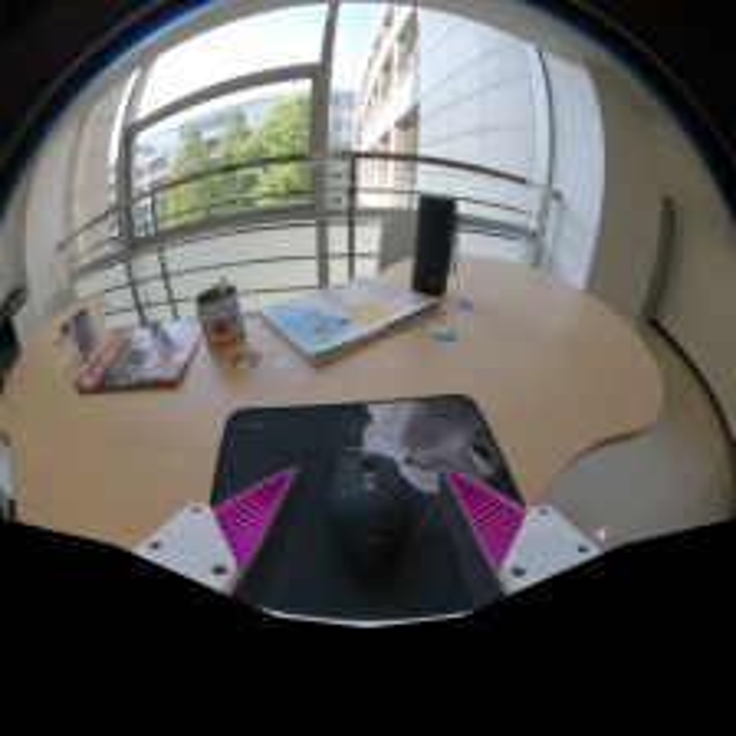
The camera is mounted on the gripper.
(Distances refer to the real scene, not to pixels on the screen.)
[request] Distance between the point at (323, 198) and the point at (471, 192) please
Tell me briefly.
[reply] About 0.92 m apart.
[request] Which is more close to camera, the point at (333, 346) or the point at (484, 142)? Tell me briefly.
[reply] That would be the point at (333, 346).
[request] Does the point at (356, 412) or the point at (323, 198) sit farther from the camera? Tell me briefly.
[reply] The point at (323, 198) is the more distant one.
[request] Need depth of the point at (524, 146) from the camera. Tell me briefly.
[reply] 1.43 m from the camera.
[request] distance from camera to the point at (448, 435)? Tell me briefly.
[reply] About 0.30 m.
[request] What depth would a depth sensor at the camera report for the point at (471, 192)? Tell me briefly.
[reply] Around 1.48 m.
